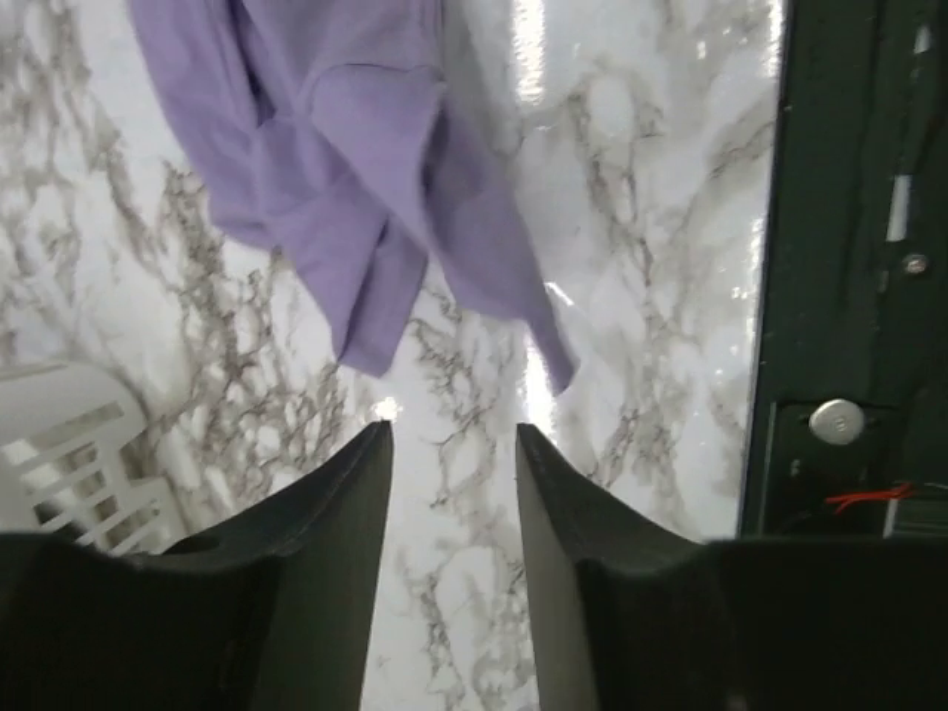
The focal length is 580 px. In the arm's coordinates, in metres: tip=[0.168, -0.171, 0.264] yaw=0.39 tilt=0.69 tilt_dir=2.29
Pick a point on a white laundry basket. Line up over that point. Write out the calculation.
White laundry basket: at (70, 415)
Where the gripper would land: (568, 307)
Gap right in the picture ≈ -0.353 m
Gap up in the picture ≈ -0.079 m
Picture right, in the arm's axes = (cos(yaw), sin(yaw)) = (cos(0.39), sin(0.39)) = (0.925, 0.380)
Picture up, in the arm's axes = (-sin(yaw), cos(yaw)) = (-0.380, 0.925)
Move = gap right × picture right + gap up × picture up = -0.353 × (0.925, 0.380) + (-0.079) × (-0.380, 0.925) = (-0.297, -0.207) m
New position = tip + move = (0.168, -0.171) + (-0.297, -0.207) = (-0.129, -0.378) m
Length of the move = √((-0.297)² + (-0.207)²) = 0.362 m
Already lined up (within 0.02 m)? 0.362 ≥ 0.02, so no
